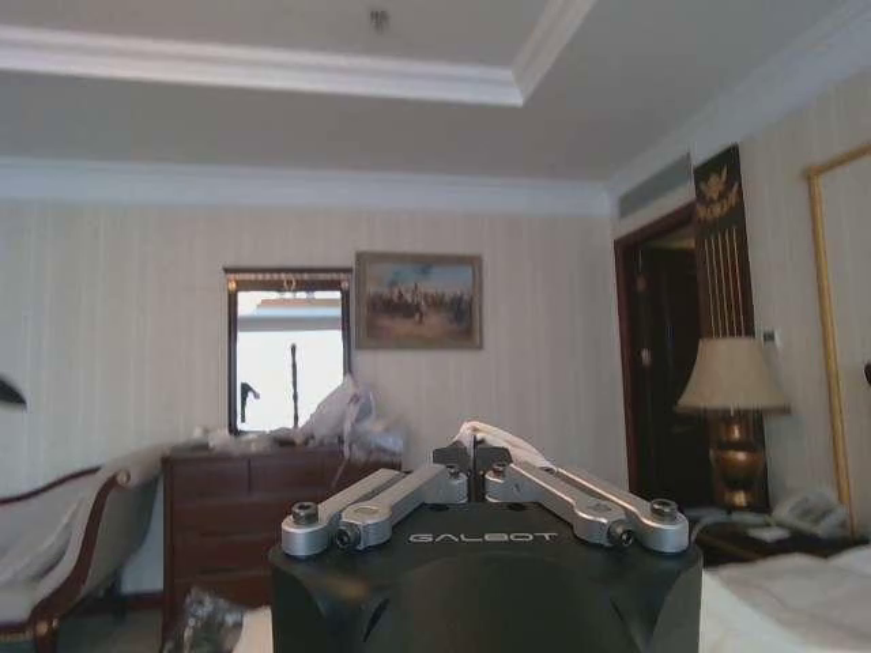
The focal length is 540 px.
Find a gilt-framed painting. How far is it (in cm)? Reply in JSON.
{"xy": [418, 301], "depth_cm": 335.8}
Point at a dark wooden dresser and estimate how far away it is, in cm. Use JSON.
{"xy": [260, 510], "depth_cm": 260.9}
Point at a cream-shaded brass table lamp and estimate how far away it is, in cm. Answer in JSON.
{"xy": [734, 410], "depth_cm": 216.1}
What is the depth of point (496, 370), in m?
3.422
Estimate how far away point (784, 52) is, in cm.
220.9
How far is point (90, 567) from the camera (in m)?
2.246
